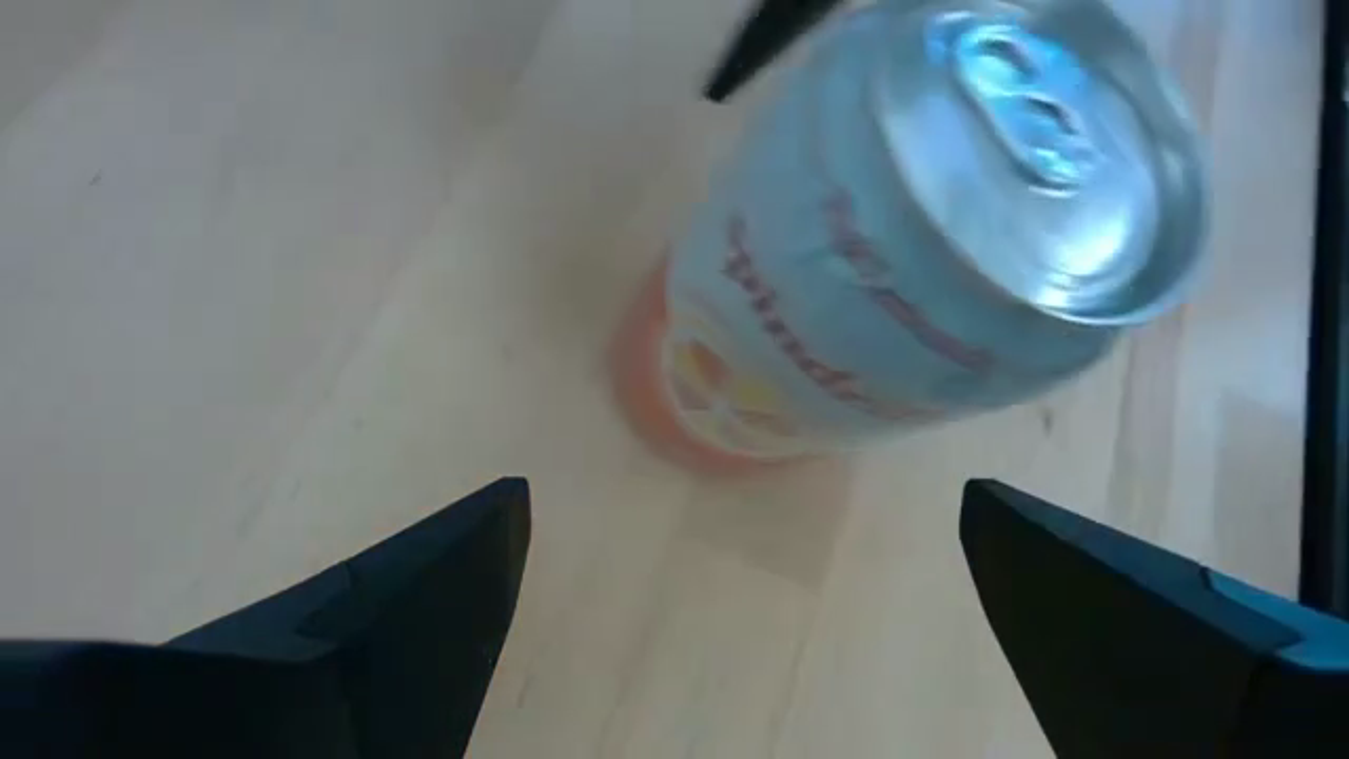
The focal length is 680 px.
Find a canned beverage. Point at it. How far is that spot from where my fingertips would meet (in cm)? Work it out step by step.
Where the fingertips would meet: pixel (744, 505), depth ≈ 11.0 cm
Canned beverage: pixel (949, 224), depth ≈ 8.8 cm
Forward = object depth - fingertip depth = 8.8 - 11.0 = -2.2 cm
Right of the fingertips ≈ 2.5 cm
Down from the fingertips ≈ -4.0 cm
Distance = √(forward² + right² + down²) = √((-2.2)² + 2.5² + (-4.0)²) = 5.2 cm
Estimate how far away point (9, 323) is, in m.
0.153
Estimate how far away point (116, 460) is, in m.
0.153
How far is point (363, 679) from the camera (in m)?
0.062
